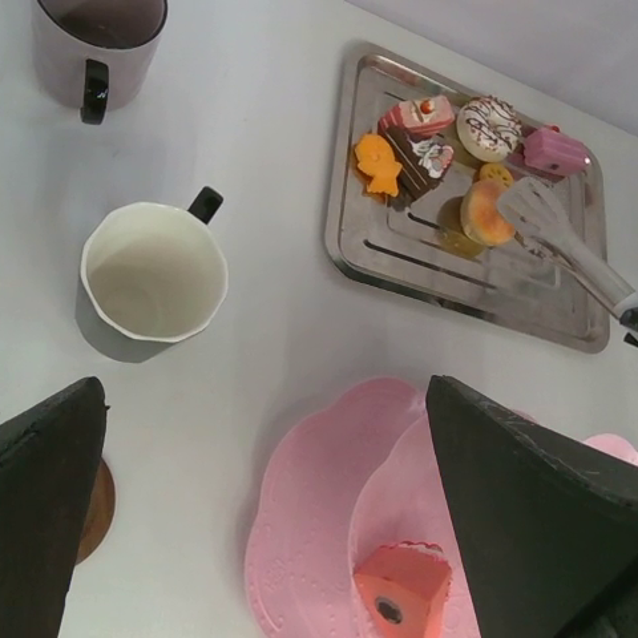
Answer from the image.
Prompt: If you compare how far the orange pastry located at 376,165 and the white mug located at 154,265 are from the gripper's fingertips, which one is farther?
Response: The orange pastry

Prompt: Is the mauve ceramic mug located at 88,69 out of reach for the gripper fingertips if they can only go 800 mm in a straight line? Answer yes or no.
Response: No

